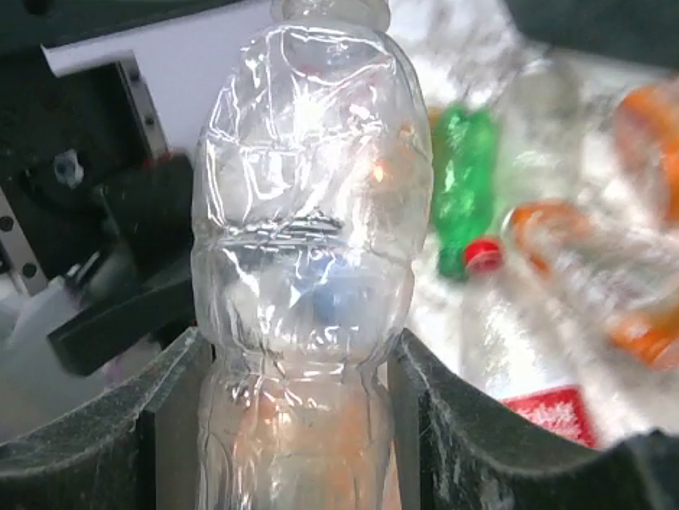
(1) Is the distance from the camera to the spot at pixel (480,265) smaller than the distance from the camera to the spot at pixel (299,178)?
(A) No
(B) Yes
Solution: A
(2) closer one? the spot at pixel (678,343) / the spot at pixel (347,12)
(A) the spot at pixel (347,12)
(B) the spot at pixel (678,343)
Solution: A
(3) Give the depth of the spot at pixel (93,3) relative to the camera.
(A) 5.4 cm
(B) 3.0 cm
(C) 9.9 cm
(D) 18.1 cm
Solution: D
